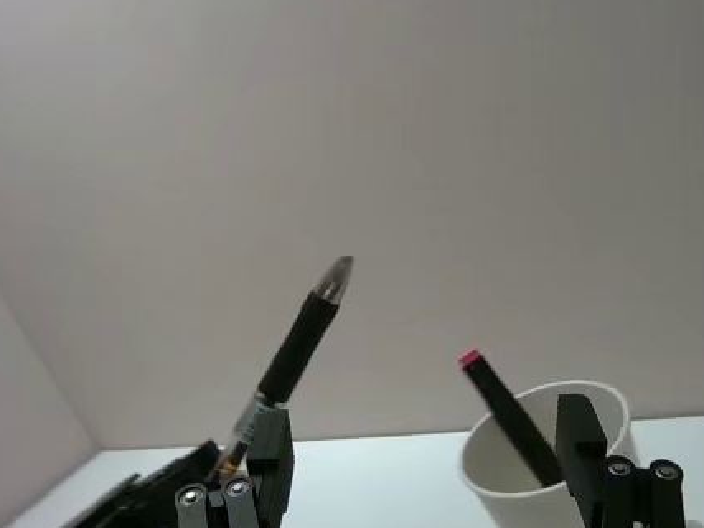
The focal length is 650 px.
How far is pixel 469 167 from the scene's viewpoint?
17.62 inches

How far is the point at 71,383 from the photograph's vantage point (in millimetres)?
946

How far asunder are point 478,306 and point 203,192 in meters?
0.274

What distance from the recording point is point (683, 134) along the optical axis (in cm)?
36.0

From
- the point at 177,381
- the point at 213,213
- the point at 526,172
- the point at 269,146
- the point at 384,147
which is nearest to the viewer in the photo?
the point at 526,172

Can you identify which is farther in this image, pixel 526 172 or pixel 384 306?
pixel 384 306

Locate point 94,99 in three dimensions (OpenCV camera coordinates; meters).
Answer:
(-0.241, -0.155, 0.623)

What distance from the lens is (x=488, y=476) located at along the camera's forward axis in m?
0.335

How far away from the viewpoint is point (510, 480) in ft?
1.120

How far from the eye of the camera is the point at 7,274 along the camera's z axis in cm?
88.9

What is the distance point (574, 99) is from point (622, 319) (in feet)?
0.522

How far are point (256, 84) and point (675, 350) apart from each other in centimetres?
36.7

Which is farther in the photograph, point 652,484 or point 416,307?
point 416,307

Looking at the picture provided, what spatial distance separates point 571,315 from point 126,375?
0.599 meters

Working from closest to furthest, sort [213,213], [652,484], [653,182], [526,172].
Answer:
[652,484], [653,182], [526,172], [213,213]

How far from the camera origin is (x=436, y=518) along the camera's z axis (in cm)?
48.8

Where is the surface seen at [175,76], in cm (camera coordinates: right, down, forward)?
(-14.8, -15.8, 55.4)

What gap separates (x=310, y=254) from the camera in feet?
1.874

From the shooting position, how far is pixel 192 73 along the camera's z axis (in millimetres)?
542

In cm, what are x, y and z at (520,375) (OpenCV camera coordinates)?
(13.4, 8.9, 51.4)

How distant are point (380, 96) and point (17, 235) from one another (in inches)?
22.32

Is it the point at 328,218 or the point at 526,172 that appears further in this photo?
the point at 328,218

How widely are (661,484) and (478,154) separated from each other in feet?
1.058
